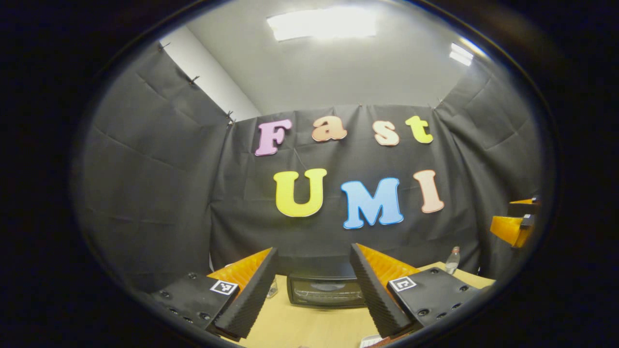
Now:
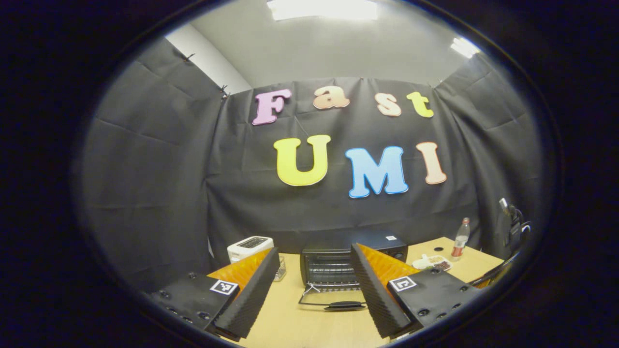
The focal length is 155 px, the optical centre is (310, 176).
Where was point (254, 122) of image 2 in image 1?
[256, 152]
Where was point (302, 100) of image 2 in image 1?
[301, 131]
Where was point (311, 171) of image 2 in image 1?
[307, 204]
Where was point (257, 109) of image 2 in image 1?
[259, 140]
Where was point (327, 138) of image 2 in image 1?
[323, 172]
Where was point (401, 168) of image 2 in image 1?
[397, 199]
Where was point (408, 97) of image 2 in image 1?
[407, 123]
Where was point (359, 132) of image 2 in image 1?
[355, 164]
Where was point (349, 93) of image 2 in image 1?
[347, 123]
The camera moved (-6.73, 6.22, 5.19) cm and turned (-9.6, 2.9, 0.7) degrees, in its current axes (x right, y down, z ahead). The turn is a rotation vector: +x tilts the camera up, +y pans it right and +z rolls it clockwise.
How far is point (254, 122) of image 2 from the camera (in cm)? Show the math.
In image 1: (256, 152)
Lens distortion: too large to triangulate
Depth ≈ 104.8 cm
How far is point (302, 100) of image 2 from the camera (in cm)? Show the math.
In image 1: (301, 131)
Lens distortion: too large to triangulate
Depth ≈ 105.3 cm
